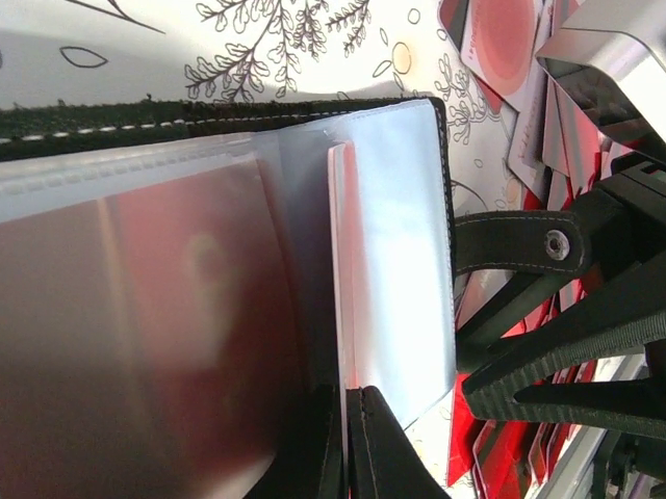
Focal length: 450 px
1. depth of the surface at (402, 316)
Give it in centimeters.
12.5 cm
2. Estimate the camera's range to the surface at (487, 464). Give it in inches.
8.1 in
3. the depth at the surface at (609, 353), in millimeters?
122 mm
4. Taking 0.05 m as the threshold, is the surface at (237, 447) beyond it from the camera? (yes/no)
yes
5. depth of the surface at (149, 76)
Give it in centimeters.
7.9 cm
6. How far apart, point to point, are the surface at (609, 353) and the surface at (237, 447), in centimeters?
10.1 cm
